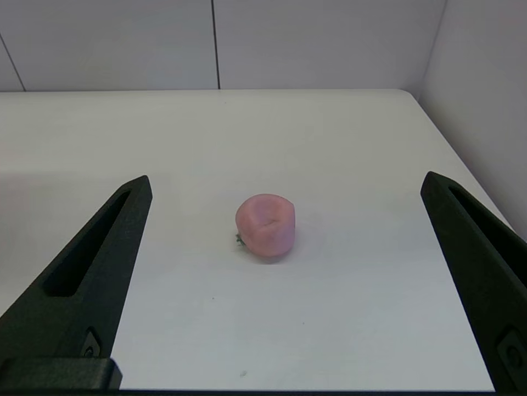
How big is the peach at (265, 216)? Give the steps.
Real span ~ 6.6 cm
Edge pixels: (265, 193), (265, 258)
Span in the image = 258 - 193 = 65 px
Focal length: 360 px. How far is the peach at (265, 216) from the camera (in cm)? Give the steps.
Distance from the camera = focal length * real span / span in the image = 360 * 6.6 / 65 = 36.6 cm
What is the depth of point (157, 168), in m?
0.508
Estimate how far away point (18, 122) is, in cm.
64.1
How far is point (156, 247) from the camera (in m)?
0.387
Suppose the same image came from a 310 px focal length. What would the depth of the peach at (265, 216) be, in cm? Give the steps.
Distance from the camera = focal length * real span / span in the image = 310 * 6.6 / 65 = 31.5 cm
